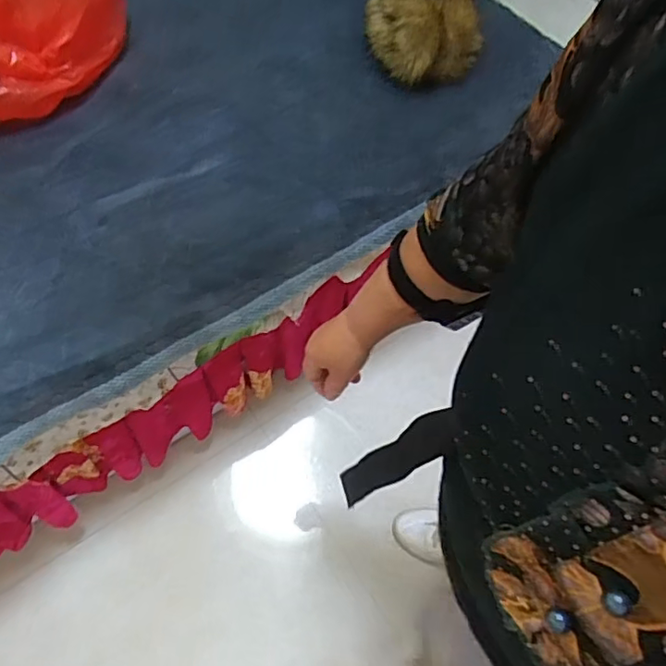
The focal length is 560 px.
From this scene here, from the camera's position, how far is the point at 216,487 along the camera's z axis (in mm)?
1152

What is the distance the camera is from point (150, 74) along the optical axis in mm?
968

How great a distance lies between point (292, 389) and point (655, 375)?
1047mm

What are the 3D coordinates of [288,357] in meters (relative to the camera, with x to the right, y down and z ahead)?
(-0.099, 0.047, 1.163)

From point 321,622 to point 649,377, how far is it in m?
0.998

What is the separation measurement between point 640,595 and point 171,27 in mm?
1126

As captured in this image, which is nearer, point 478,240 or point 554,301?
point 554,301

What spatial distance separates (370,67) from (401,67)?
0.225 ft

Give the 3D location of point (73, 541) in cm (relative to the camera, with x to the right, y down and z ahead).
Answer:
(-51.1, 40.5, 107.3)

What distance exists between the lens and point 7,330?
0.732m

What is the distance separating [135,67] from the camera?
975 mm

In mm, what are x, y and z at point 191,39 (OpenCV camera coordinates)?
(-263, -546, 980)

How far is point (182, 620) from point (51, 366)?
1.900 ft

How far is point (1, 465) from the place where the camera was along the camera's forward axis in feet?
2.515

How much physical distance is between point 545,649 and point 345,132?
83.2 cm

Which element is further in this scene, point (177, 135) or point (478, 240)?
point (177, 135)

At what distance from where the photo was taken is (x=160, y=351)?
81.4cm

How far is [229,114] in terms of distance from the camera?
920 mm

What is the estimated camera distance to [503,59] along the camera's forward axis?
1.003m

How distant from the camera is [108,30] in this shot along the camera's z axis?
3.101 feet

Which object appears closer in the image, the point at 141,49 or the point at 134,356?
the point at 134,356

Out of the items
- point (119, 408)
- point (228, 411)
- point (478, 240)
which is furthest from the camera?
point (228, 411)

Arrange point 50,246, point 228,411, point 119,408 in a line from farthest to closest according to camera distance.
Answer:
point 228,411
point 119,408
point 50,246
